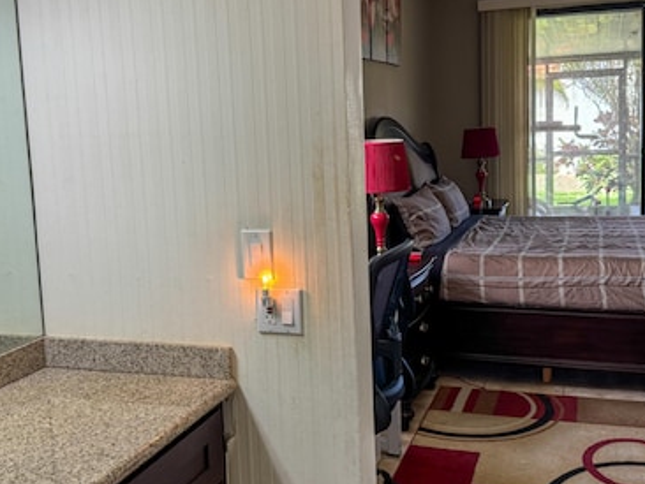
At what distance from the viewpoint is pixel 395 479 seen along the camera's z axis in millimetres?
3184

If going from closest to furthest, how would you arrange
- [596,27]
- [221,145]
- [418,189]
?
[221,145]
[418,189]
[596,27]

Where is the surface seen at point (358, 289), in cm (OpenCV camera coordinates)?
(9, 11, 185)

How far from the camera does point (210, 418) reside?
6.17 feet

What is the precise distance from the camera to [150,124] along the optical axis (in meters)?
1.91

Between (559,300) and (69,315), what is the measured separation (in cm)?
277

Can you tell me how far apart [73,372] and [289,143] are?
2.81 feet

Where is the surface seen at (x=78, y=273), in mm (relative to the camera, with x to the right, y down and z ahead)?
(-646, 83, 2050)

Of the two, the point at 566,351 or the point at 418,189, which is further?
the point at 418,189

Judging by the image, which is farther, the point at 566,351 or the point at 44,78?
the point at 566,351

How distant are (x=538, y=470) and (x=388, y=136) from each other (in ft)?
7.97

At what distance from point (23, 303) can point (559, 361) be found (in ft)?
9.69

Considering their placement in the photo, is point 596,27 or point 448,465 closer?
point 448,465

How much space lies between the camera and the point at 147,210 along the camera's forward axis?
1951 millimetres

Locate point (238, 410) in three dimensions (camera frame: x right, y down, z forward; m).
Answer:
(-0.21, 0.43, 1.98)

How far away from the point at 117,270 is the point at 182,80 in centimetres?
53

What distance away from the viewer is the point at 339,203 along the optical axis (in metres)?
1.81

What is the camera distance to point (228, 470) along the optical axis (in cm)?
200

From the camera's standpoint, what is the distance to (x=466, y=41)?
6.59 meters

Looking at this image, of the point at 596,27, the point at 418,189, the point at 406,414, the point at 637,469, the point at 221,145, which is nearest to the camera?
the point at 221,145

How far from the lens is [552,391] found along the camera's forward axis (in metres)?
4.11

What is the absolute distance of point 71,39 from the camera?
194 cm

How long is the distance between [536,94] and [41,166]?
17.4 feet
